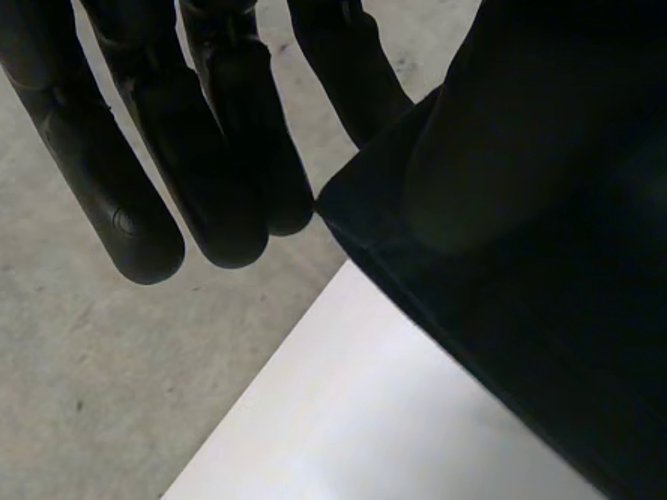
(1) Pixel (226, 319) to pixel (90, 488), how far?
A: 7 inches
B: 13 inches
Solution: A
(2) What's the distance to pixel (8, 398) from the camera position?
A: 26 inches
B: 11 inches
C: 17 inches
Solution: C
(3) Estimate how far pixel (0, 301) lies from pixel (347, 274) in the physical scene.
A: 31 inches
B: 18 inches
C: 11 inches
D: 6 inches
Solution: C
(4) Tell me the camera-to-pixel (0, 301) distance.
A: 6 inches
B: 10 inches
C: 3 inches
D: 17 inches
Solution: D
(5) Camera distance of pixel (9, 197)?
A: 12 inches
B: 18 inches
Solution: B
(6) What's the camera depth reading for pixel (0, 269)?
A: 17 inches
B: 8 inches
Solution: A
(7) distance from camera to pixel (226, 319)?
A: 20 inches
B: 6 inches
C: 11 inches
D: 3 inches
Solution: A
